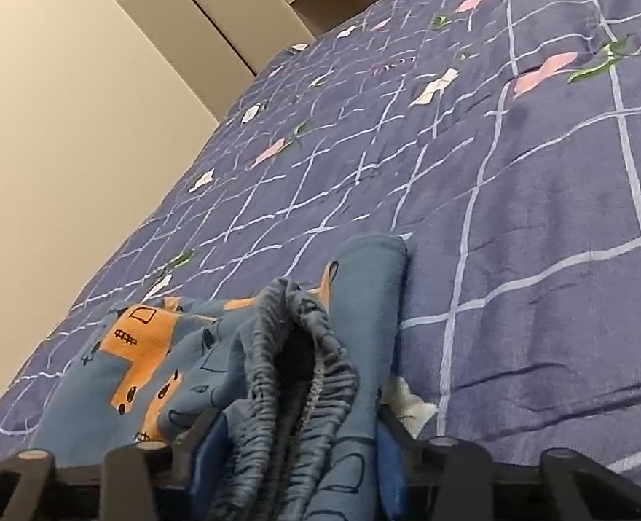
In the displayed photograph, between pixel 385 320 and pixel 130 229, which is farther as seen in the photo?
pixel 130 229

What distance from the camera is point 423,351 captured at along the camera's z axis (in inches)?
6.44

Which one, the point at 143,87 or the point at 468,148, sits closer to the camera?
the point at 468,148

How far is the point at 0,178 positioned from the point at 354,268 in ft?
4.939

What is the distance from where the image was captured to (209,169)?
739 mm

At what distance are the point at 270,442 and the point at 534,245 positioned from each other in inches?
3.95

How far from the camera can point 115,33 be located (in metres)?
1.824

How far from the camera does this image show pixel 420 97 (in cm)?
40.5

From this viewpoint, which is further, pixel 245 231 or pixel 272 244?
pixel 245 231

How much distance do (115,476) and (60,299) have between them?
1496mm

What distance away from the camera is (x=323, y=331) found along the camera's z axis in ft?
0.479

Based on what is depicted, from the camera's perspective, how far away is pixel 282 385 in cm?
14.4

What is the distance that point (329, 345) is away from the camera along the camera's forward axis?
143 millimetres

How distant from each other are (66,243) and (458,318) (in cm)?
152.3

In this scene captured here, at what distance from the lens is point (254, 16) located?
5.808 feet

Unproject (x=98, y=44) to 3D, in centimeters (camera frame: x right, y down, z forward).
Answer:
(-79.8, -80.0, 175.2)

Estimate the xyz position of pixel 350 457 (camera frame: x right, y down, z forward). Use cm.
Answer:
(0.7, 4.7, 12.2)

